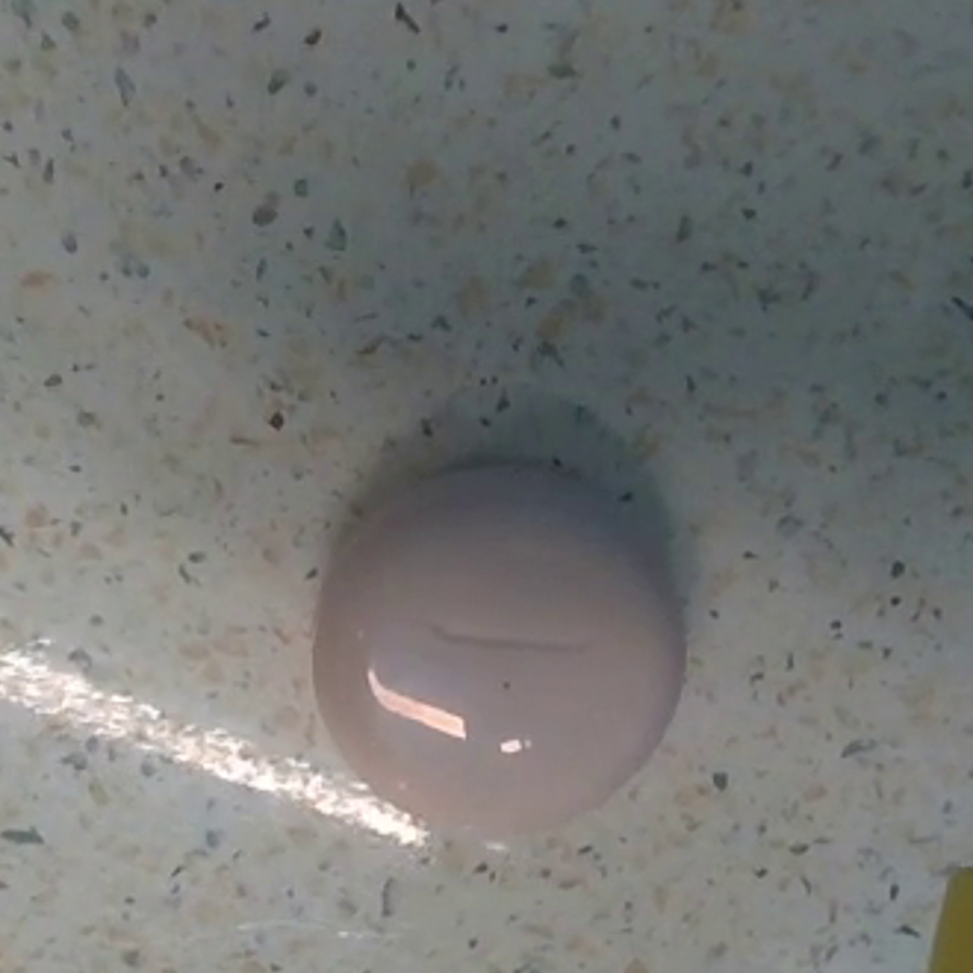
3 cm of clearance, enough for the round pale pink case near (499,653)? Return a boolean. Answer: false
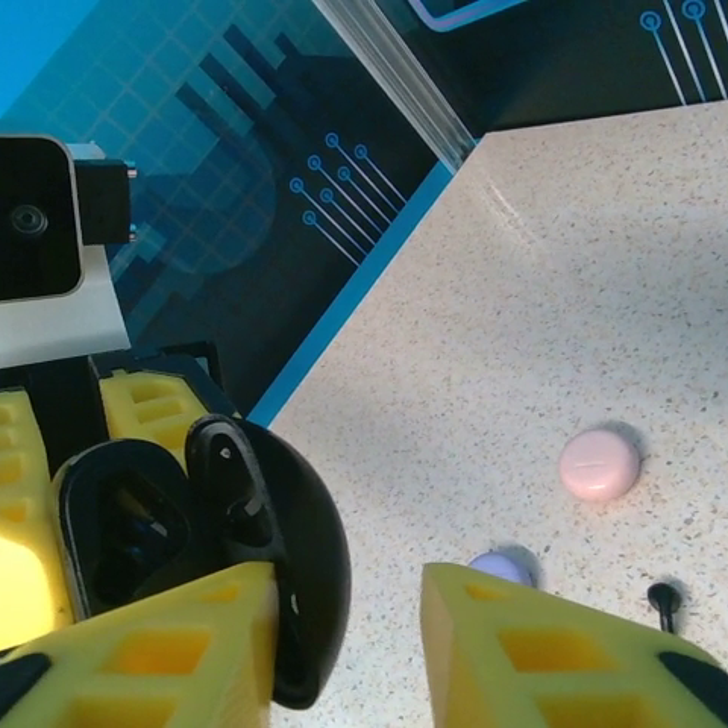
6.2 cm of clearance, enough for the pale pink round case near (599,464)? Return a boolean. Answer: true
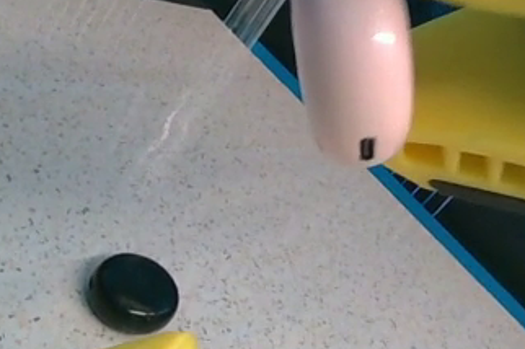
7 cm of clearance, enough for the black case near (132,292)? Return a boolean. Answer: true
